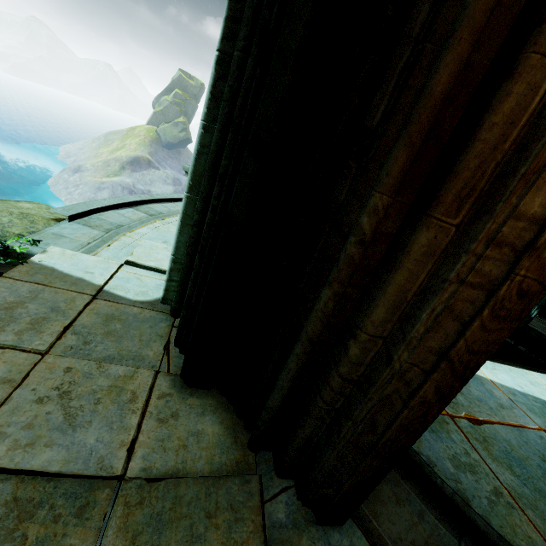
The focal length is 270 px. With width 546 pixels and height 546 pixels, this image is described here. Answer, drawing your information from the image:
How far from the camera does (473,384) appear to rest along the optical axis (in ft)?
13.2

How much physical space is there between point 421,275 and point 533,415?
4463mm

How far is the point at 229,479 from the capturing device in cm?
160

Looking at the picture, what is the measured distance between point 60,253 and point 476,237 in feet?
12.6

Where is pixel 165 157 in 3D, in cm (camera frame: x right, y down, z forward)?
(-2430, -2603, 6147)

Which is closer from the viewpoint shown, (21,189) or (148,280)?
(148,280)

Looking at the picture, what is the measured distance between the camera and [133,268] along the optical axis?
3.46 m

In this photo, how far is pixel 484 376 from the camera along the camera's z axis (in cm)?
437

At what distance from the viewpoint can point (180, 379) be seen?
7.28 feet

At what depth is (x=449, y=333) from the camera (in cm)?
117

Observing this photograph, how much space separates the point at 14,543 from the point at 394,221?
7.32ft

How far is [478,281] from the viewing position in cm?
108

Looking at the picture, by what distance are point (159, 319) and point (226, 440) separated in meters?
1.39

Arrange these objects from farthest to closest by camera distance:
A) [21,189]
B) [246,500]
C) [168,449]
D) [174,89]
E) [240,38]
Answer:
[174,89], [21,189], [240,38], [168,449], [246,500]

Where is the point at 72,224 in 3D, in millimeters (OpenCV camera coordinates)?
(-2865, -687, 3893)

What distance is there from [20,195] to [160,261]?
57.4 meters

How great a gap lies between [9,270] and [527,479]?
217 inches

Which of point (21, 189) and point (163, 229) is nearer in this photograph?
point (163, 229)

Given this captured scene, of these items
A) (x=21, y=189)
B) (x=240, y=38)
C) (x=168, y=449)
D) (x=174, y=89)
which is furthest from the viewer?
(x=174, y=89)

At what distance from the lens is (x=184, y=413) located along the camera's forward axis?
1977 mm

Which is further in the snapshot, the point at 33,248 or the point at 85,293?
the point at 33,248

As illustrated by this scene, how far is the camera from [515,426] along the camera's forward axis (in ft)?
11.3

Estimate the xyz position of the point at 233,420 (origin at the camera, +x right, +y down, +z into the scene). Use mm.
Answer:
(-300, 1112, 2062)
